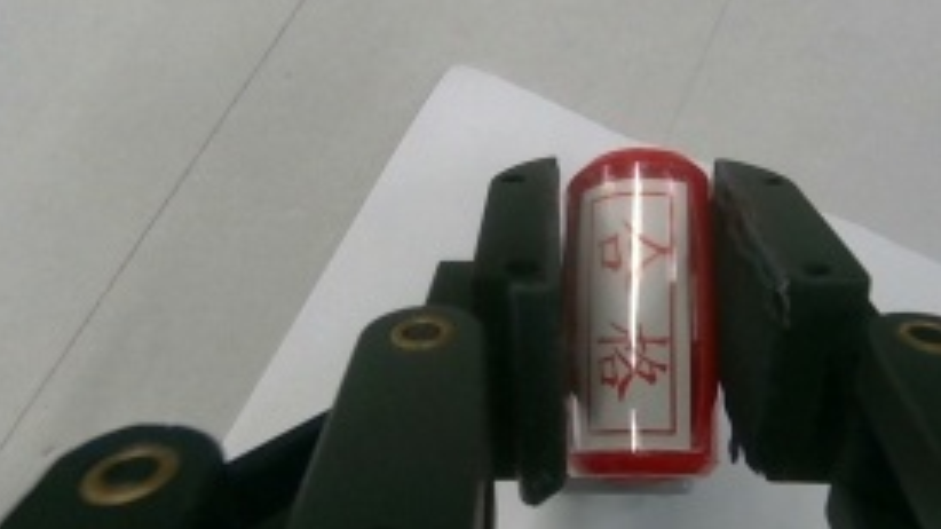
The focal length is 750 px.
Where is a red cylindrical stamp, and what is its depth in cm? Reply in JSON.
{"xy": [637, 228], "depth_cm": 10.6}
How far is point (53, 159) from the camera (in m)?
0.160
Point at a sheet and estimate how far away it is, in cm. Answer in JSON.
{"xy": [424, 194], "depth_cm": 16.0}
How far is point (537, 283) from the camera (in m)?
0.085
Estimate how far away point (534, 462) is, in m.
0.091
